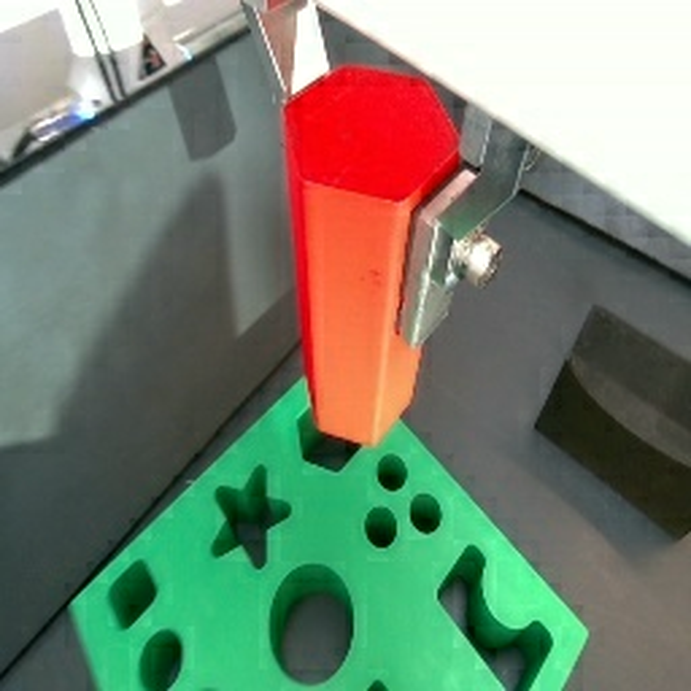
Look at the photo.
Input: What is the depth value of the spot at column 74, row 595? Tell me briefly.
Output: Depth: 12.4in.
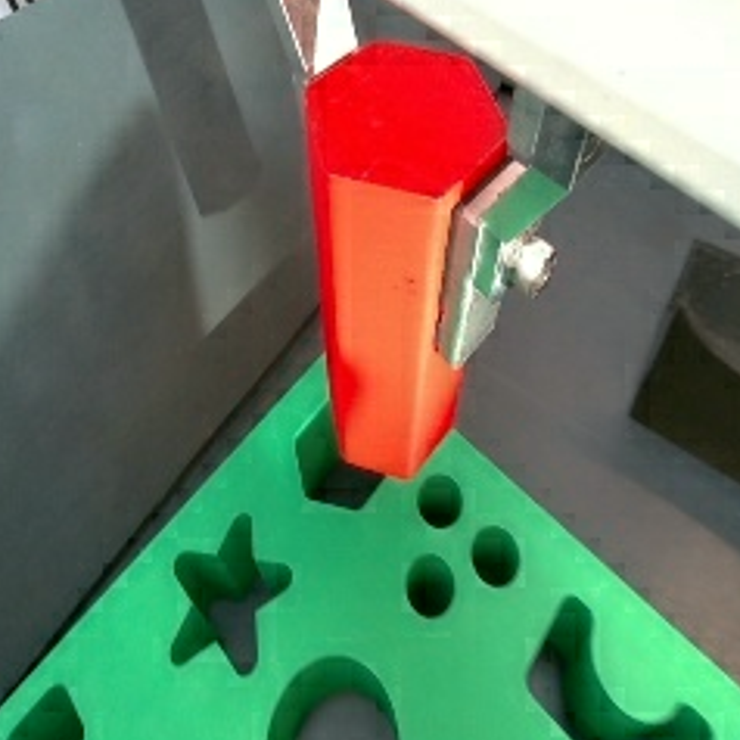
Input: What is the depth value of the spot at column 514, row 467? Tell me briefly.
Output: Depth: 11.7in.
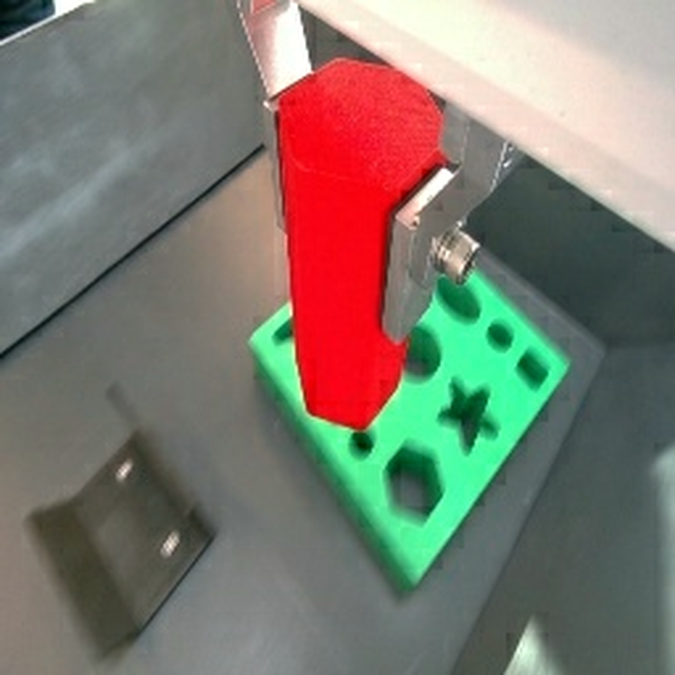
Input: What is the depth value of the spot at column 605, row 452? Tell me briefly.
Output: Depth: 15.2in.
